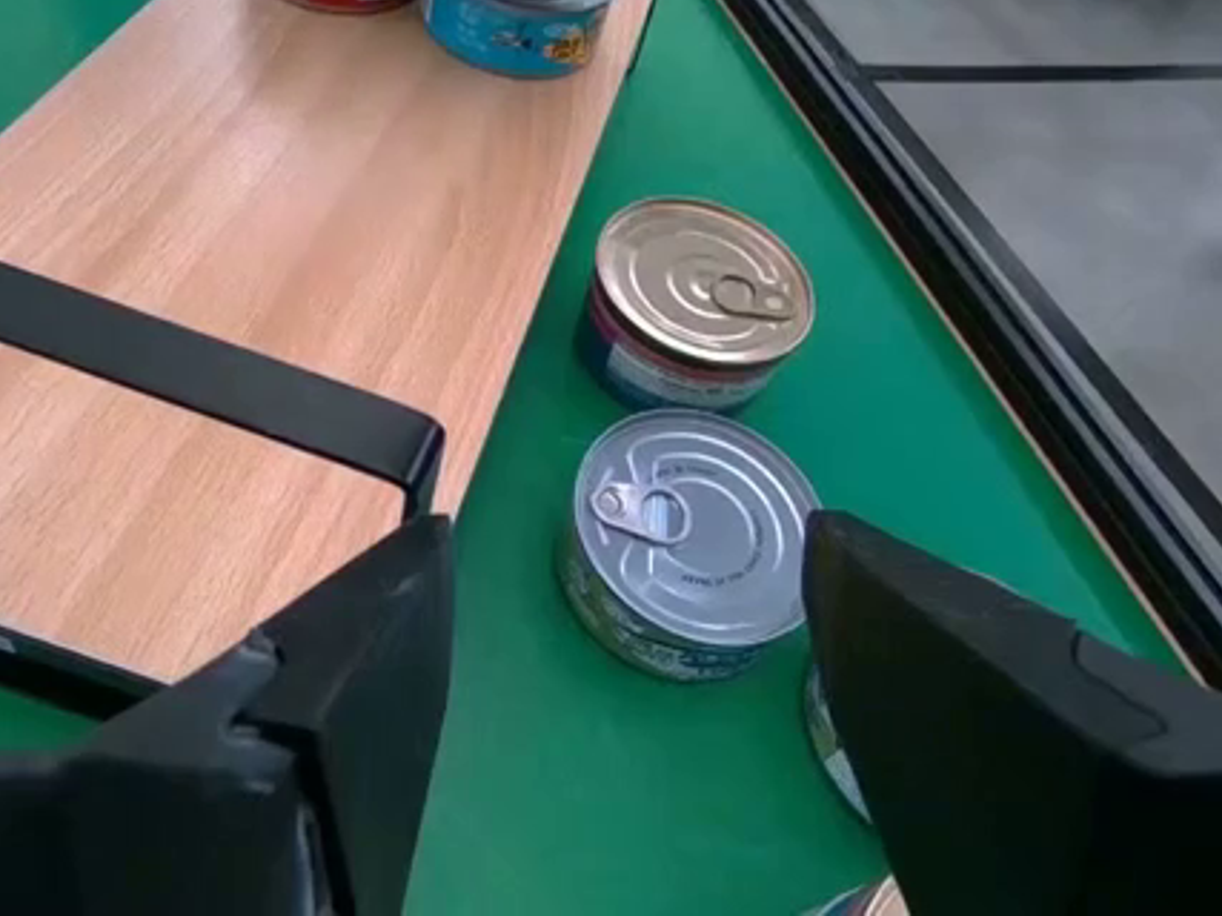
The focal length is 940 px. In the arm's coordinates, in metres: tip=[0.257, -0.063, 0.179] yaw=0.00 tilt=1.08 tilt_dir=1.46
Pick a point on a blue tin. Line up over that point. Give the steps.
Blue tin: pixel (516, 24)
Spot straight below the gripper: (461, 872)
Gap right in the picture ≈ 0.004 m
Gap up in the picture ≈ 0.315 m
Picture right, in the arm's axes = (cos(yaw), sin(yaw)) = (cos(0.00), sin(0.00)) = (1.000, 0.000)
Picture up, in the arm's axes = (-sin(yaw), cos(yaw)) = (0.000, 1.000)
Move = gap right * picture right + gap up * picture up = 0.004 * (1.000, 0.000) + 0.315 * (0.000, 1.000) = (0.004, 0.315) m
Goal = tip + move = (0.257, -0.063) + (0.004, 0.315) = (0.261, 0.252) m
Length of the move = sqrt(0.004^2 + 0.315^2) = 0.315 m
Lined up before the move (within 0.02 m)? 0.315 >= 0.02, so no
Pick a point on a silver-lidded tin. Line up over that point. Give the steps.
Silver-lidded tin: pixel (682, 556)
Spot straight below the gripper: (461, 872)
Gap right in the picture ≈ 0.068 m
Gap up in the picture ≈ 0.099 m
Picture right, in the arm's axes = (cos(yaw), sin(yaw)) = (cos(0.00), sin(0.00)) = (1.000, 0.000)
Picture up, in the arm's axes = (-sin(yaw), cos(yaw)) = (0.000, 1.000)
Move = gap right * picture right + gap up * picture up = 0.068 * (1.000, 0.000) + 0.099 * (0.000, 1.000) = (0.068, 0.099) m
Goal = tip + move = (0.257, -0.063) + (0.068, 0.099) = (0.325, 0.036) m
Length of the move = sqrt(0.068^2 + 0.099^2) = 0.120 m
Lined up before the move (within 0.02 m)? 0.120 >= 0.02, so no
